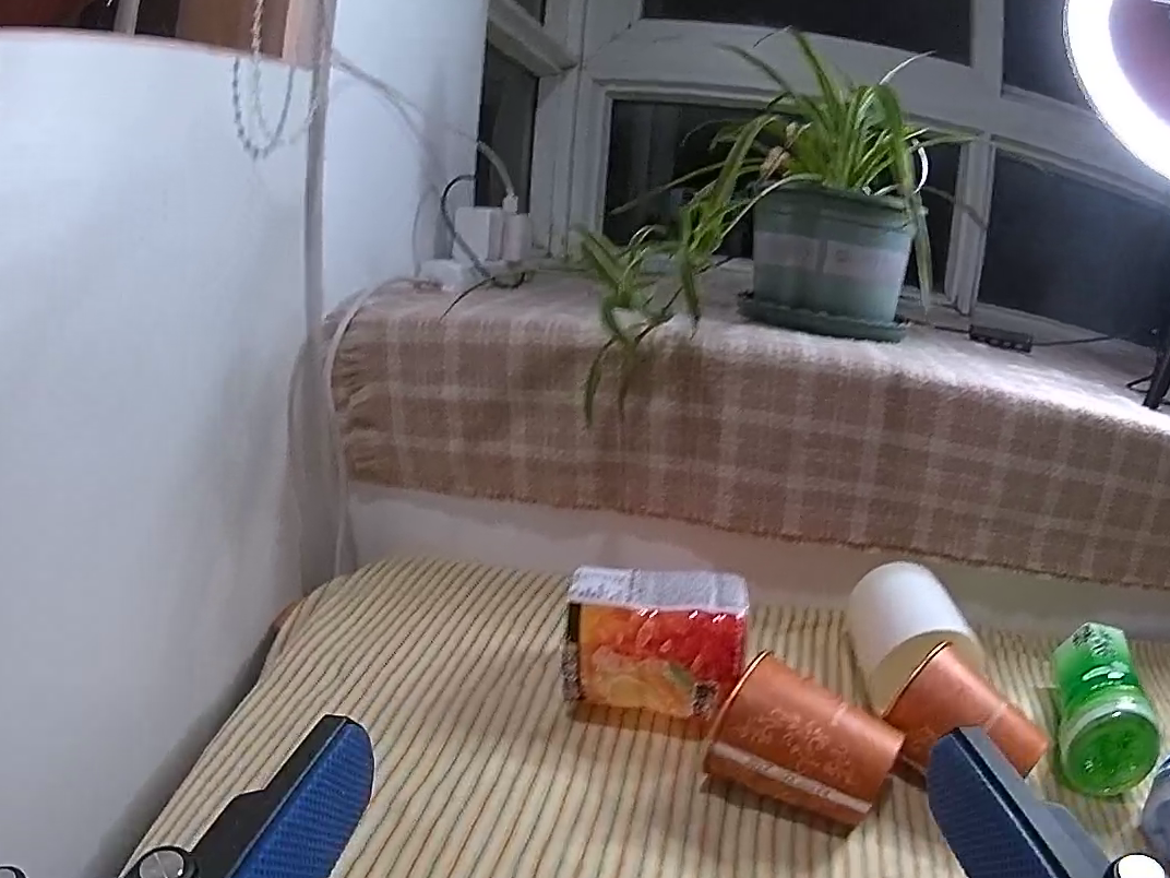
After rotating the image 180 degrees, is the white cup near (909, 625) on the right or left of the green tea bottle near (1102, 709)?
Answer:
right
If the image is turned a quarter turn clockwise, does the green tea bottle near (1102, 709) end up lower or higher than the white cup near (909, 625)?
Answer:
lower
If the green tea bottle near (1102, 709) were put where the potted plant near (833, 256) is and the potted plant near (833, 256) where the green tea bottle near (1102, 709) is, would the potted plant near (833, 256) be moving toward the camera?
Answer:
yes
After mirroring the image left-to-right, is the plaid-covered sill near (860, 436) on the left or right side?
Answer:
left
